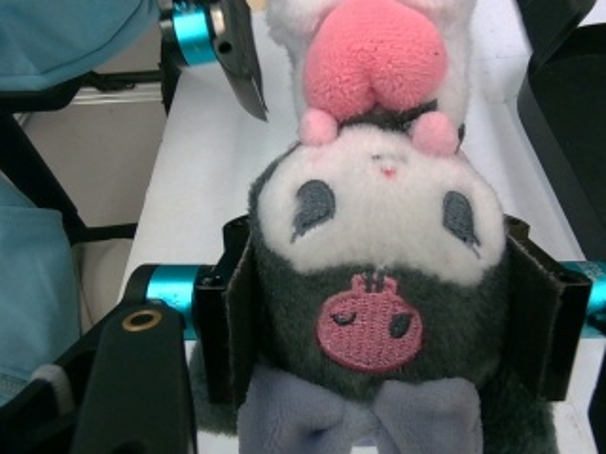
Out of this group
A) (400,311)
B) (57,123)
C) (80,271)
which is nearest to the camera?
(400,311)

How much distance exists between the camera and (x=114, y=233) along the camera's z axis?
58.2cm

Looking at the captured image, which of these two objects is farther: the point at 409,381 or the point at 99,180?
the point at 99,180

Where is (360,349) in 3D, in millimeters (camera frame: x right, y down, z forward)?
(9, 18, 61)

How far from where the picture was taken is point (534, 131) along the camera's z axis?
29.2 cm

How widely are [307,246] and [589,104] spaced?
357 mm

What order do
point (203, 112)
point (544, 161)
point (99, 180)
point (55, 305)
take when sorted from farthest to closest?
point (99, 180) > point (55, 305) > point (203, 112) > point (544, 161)

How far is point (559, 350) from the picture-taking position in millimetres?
66

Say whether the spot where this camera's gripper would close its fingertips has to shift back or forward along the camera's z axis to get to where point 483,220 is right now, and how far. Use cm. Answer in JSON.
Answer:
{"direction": "back", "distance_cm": 4.6}

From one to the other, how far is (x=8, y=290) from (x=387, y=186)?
1.450ft

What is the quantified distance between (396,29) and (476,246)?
37 millimetres

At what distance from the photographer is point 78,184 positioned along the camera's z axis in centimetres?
128.5

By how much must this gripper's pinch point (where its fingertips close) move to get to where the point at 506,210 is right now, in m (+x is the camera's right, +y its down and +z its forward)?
(0.124, -0.017, 0.162)

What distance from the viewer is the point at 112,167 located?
1.306 meters

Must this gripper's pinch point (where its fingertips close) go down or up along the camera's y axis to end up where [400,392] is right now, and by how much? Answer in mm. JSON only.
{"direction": "down", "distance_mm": 18}

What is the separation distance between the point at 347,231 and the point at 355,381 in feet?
0.075

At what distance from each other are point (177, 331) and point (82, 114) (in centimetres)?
165.5

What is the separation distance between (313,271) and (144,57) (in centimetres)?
176.4

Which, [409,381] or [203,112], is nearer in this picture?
[409,381]

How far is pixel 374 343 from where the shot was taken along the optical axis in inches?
2.40

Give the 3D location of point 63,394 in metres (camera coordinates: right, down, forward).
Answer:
(-0.035, 0.025, 0.063)

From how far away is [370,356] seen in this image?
2.40 inches

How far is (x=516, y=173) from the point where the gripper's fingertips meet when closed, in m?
0.231

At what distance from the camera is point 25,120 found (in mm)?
1512

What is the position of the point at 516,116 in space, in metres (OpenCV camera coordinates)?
(0.173, -0.090, 0.322)

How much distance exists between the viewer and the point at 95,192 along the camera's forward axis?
1.256 metres

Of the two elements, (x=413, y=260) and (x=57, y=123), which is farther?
(x=57, y=123)
